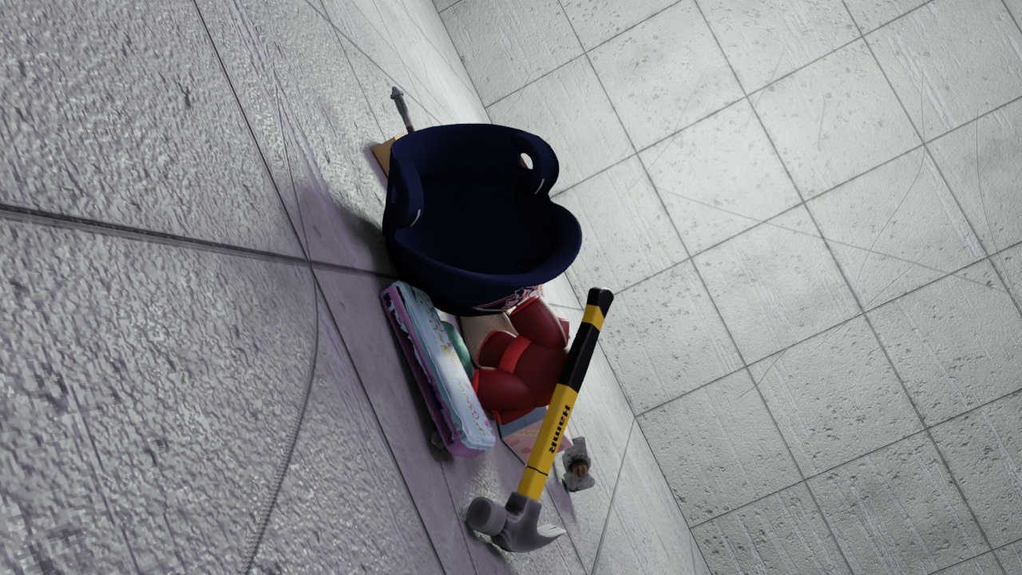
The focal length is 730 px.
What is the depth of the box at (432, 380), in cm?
81.5
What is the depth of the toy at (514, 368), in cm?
95.4
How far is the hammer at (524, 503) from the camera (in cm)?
84.9
